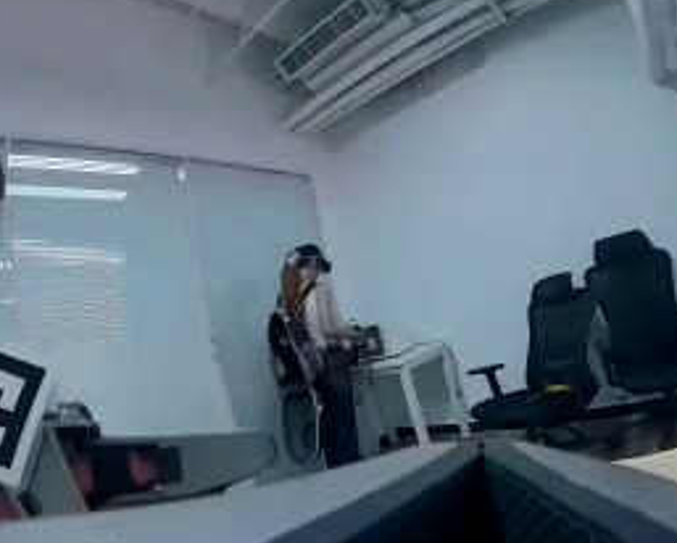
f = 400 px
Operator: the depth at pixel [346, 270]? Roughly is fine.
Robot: 3.6 metres
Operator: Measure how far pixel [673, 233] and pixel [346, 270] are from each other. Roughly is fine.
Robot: 2.6 metres
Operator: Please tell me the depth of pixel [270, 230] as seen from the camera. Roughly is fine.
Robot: 3.2 metres
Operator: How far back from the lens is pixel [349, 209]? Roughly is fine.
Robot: 3.6 metres
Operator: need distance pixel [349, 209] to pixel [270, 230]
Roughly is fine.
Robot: 0.7 metres
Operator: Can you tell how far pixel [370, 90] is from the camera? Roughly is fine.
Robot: 3.0 metres
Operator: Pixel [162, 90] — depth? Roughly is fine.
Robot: 2.8 metres
